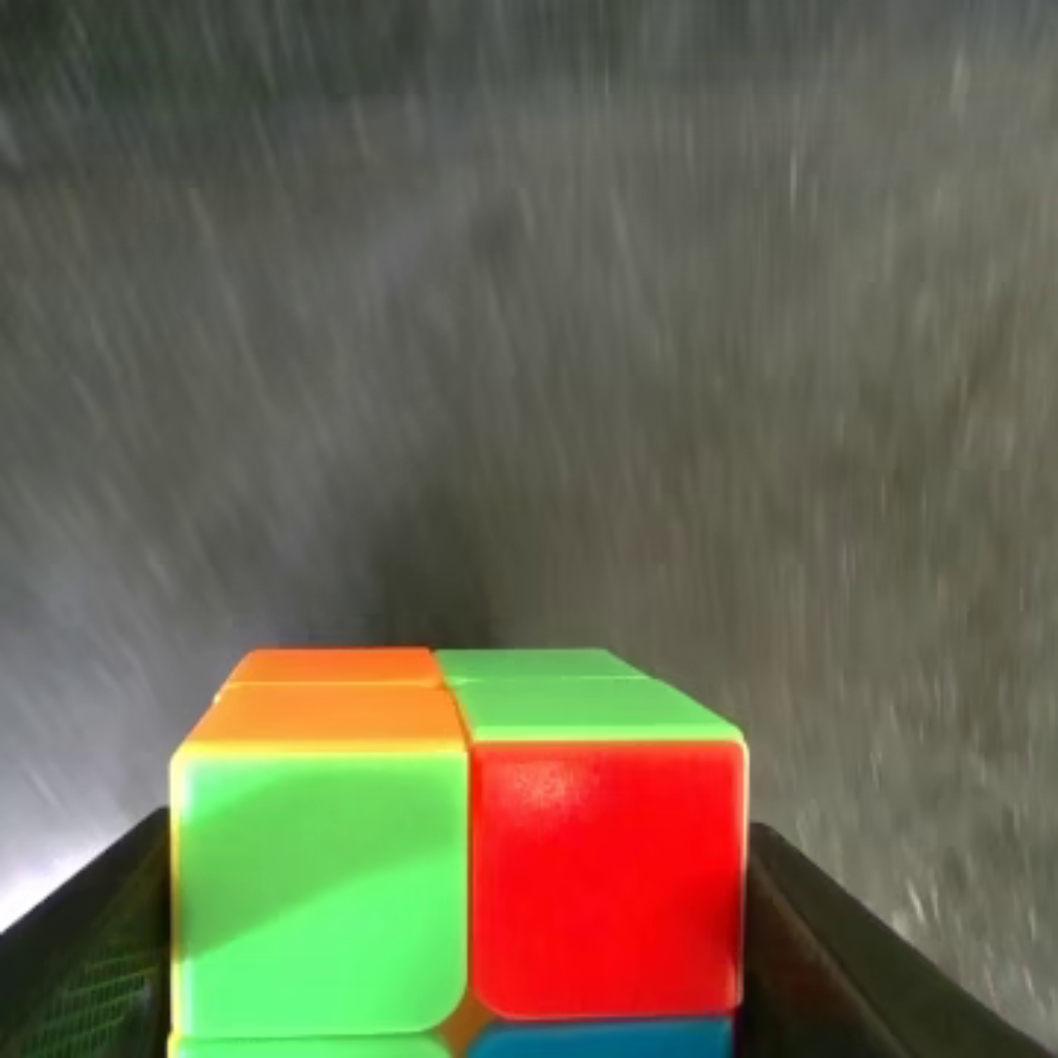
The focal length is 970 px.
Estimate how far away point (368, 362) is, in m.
0.184
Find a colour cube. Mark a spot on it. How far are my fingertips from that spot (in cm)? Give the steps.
Where the fingertips would meet: at (465, 834), depth ≈ 9.9 cm
Colour cube: at (462, 809), depth ≈ 7.8 cm
Ahead = object depth - fingertip depth = 7.8 - 9.9 = -2.1 cm
Right of the fingertips ≈ 0.0 cm
Down from the fingertips ≈ -0.9 cm
Distance = sqrt(ahead^2 + right^2 + down^2) = sqrt((-2.1)^2 + 0.0^2 + (-0.9)^2) = 2.3 cm
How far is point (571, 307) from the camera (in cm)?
18.8
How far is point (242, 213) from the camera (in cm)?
18.5
